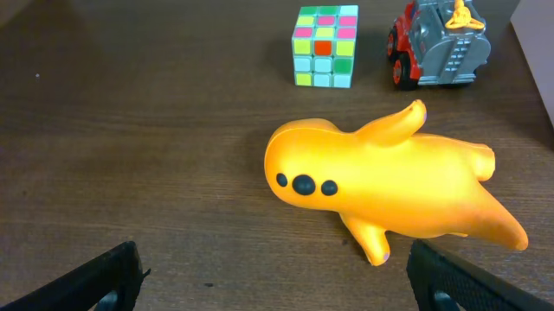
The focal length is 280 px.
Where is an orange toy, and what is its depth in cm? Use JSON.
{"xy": [390, 187], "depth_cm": 16.1}
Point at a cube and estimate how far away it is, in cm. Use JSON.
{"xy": [326, 46], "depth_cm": 25.1}
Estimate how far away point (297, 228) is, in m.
0.208
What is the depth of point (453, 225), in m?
0.155
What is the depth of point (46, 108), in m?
0.340
